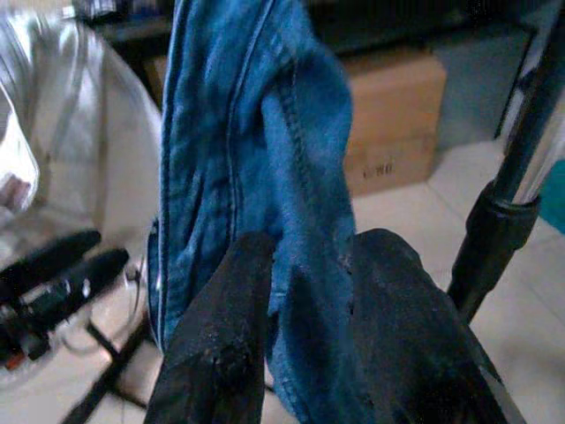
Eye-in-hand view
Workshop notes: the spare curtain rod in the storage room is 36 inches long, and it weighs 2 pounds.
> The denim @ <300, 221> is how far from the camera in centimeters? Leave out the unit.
13.6
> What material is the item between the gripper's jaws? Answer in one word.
Denim
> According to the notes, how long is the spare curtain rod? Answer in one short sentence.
The spare curtain rod is 36 inches long.
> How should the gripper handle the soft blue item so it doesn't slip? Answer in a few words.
Pinch a thick fold firmly
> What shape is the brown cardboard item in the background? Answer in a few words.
A rectangular box
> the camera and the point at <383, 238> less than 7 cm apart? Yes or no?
No.
